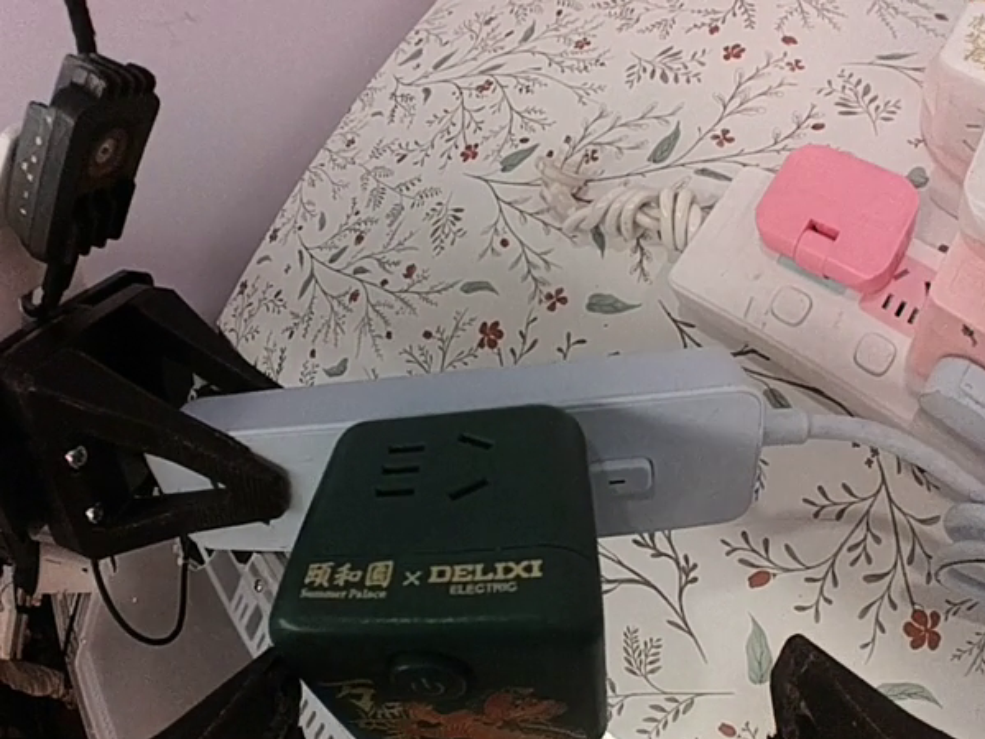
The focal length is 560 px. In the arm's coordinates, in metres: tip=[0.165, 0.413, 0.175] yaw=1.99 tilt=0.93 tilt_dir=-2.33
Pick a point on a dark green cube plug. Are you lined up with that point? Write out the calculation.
Dark green cube plug: pixel (436, 616)
Where the gripper would land if lowered vertically: (535, 682)
Error right in the picture ≈ -0.002 m
Error up in the picture ≈ 0.013 m
Picture right, in the arm's axes = (cos(yaw), sin(yaw)) = (cos(1.99), sin(1.99)) = (-0.407, 0.913)
Picture up, in the arm's axes = (-sin(yaw), cos(yaw)) = (-0.913, -0.407)
Move = error right * picture right + error up * picture up = -0.002 * (-0.407, 0.913) + 0.013 * (-0.913, -0.407) = (-0.011, -0.007) m
Goal = tip + move = (0.165, 0.413) + (-0.011, -0.007) = (0.154, 0.406) m
Length of the move = sqrt((-0.011)^2 + (-0.007)^2) = 0.013 m
Lined up (within 0.02 m)? 0.013 < 0.02, so yes
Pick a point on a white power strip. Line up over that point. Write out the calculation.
White power strip: pixel (839, 338)
Where the gripper would land if lowered vertically: (535, 682)
Error right in the picture ≈ 0.078 m
Error up in the picture ≈ 0.110 m
Picture right, in the arm's axes = (cos(yaw), sin(yaw)) = (cos(1.99), sin(1.99)) = (-0.407, 0.913)
Picture up, in the arm's axes = (-sin(yaw), cos(yaw)) = (-0.913, -0.407)
Move = error right * picture right + error up * picture up = 0.078 * (-0.407, 0.913) + 0.110 * (-0.913, -0.407) = (-0.132, 0.026) m
Goal = tip + move = (0.165, 0.413) + (-0.132, 0.026) = (0.033, 0.439) m
Length of the move = sqrt((-0.132)^2 + 0.026^2) = 0.135 m
Lined up already (within 0.02 m)? 0.135 >= 0.02, so no
